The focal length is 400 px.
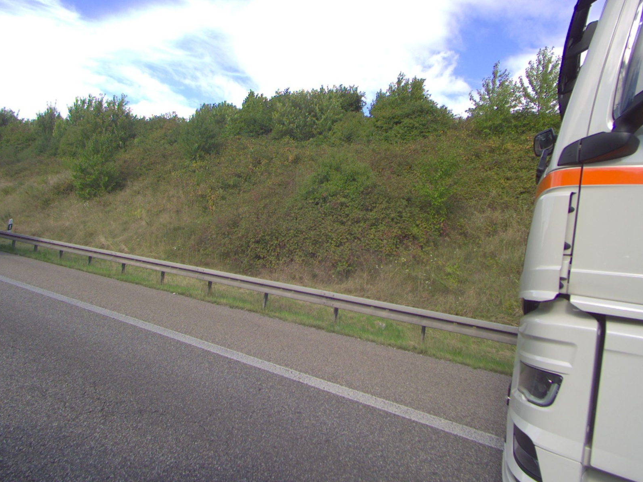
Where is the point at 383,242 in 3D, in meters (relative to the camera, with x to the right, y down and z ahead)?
(2.15, 0.07, 13.84)

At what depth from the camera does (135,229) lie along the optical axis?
805 inches

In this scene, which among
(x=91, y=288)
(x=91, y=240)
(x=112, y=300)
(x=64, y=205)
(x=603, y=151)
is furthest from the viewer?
(x=64, y=205)

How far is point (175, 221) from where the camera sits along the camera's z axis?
20.5 metres

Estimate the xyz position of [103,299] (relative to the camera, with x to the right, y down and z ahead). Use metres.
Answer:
(-4.54, 1.17, 8.05)

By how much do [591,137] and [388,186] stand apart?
517 inches

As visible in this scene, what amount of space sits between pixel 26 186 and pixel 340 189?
1307 inches

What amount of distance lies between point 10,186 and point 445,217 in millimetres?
35991

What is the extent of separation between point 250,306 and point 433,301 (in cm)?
516

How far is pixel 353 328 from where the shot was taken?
870 centimetres

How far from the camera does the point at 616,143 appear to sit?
6.12 ft

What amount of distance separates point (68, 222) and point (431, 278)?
21470mm

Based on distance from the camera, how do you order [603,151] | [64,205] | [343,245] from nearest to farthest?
[603,151]
[343,245]
[64,205]

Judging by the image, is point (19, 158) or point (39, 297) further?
point (19, 158)

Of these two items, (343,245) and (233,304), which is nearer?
(233,304)

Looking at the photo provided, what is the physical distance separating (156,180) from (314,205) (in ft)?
52.5

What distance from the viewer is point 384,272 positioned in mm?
13155

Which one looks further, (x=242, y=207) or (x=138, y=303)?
(x=242, y=207)

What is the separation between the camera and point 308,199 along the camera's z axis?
16449mm

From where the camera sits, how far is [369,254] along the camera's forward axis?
13.9m

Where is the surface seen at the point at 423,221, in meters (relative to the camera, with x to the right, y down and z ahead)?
(3.67, -0.66, 14.51)

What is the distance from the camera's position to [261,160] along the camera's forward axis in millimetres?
24744

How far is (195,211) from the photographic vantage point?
2132 cm
